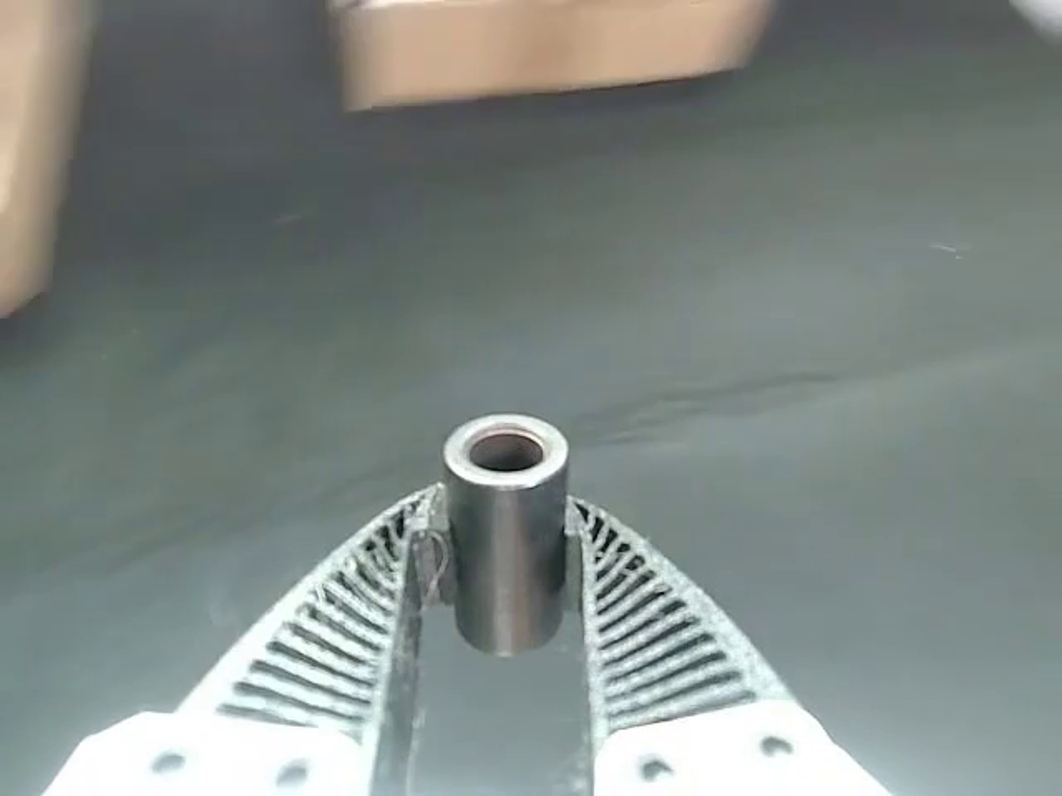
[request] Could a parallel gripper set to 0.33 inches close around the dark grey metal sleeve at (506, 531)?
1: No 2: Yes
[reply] 1
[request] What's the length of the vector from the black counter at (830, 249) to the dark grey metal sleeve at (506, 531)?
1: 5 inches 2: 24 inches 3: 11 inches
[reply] 3
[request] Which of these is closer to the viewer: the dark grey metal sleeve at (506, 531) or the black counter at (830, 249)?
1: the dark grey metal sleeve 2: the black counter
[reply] 1
